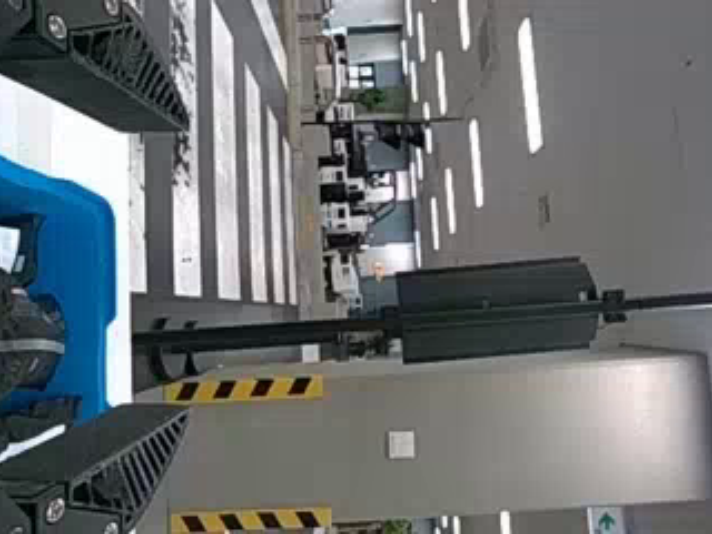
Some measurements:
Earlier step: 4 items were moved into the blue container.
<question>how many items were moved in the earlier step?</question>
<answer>4 items</answer>
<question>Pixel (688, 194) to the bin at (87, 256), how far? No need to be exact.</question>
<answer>~2.8 metres</answer>
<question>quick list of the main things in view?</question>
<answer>gripper fingers, blue container, pillar, black stand, striped floor, ceiling lights</answer>
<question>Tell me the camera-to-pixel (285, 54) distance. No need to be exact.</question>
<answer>~6.9 metres</answer>
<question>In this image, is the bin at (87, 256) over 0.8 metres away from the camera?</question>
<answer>no</answer>
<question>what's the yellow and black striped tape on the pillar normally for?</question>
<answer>warning people of a hazard</answer>
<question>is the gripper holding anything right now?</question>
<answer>no, nothing between the fingers</answer>
